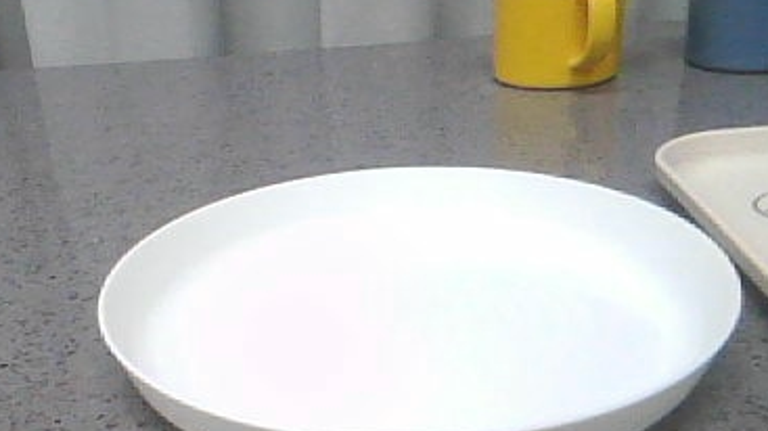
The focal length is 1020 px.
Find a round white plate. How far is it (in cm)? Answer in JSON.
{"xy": [421, 316], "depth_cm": 32.7}
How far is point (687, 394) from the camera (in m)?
0.255
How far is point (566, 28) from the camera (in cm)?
54.2
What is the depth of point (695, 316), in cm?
29.5
